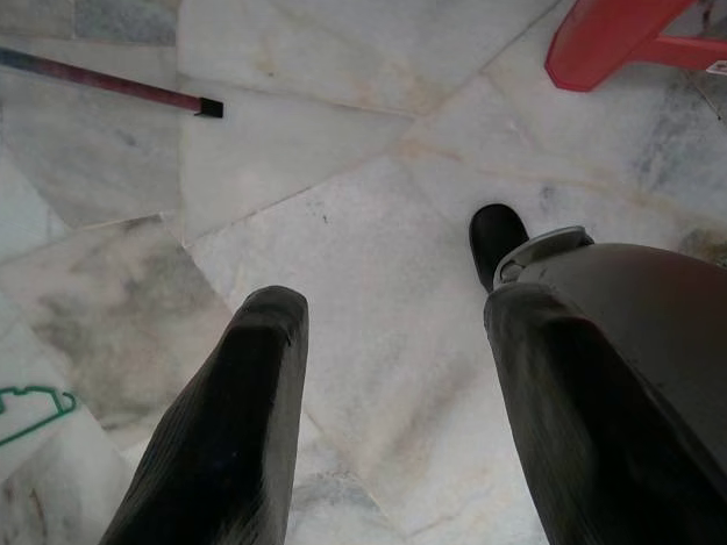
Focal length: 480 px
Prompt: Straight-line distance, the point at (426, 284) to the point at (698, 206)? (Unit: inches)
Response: Approx. 13.4 in

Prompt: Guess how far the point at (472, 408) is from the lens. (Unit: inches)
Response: Approx. 25.0 in

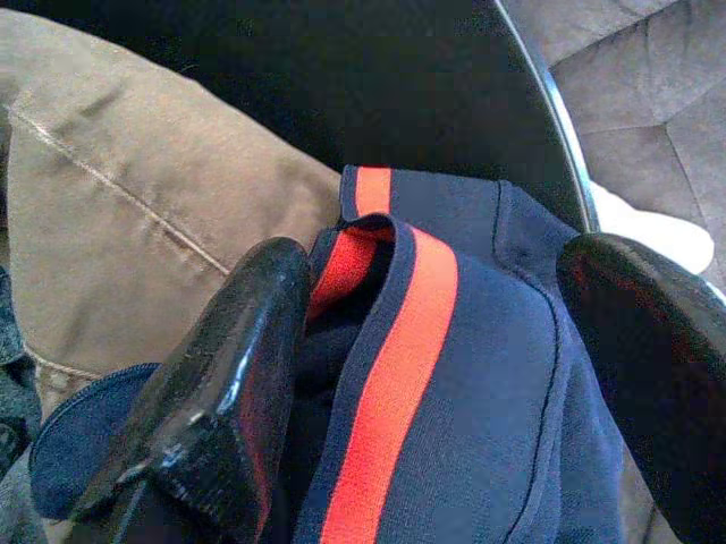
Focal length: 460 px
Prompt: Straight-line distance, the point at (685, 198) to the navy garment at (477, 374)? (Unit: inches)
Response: Approx. 28.0 in

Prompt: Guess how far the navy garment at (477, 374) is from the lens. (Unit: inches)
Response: Approx. 4.5 in

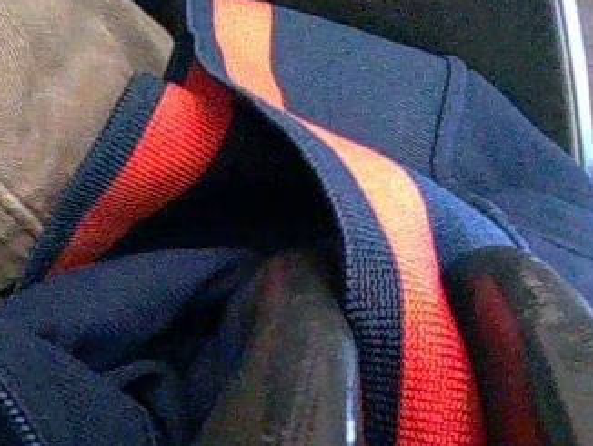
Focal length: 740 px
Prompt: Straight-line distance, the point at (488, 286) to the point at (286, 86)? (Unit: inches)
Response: Approx. 3.3 in

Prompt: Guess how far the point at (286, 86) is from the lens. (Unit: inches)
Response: Approx. 6.1 in

